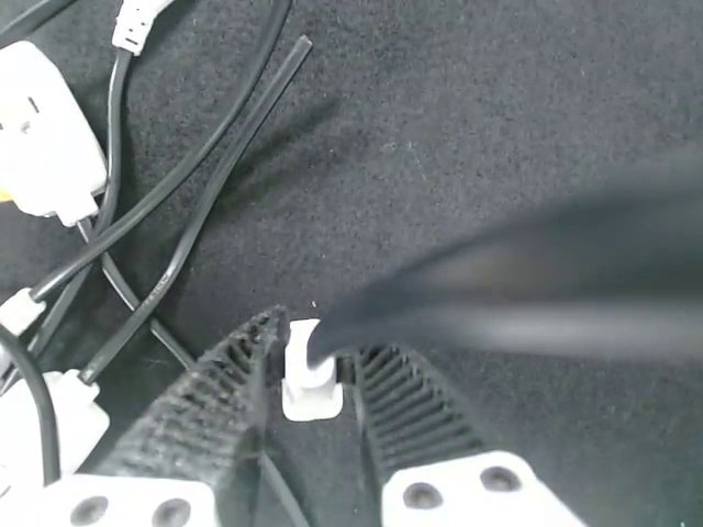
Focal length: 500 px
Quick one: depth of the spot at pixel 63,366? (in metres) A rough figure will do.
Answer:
That's 0.17 m.
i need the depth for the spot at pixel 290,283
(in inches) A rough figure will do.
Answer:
I'd estimate 7 in.
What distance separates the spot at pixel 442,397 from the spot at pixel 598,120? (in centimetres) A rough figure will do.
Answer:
12 cm
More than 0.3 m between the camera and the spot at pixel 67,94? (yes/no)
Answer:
No.
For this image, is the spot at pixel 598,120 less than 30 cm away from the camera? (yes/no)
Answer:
Yes.
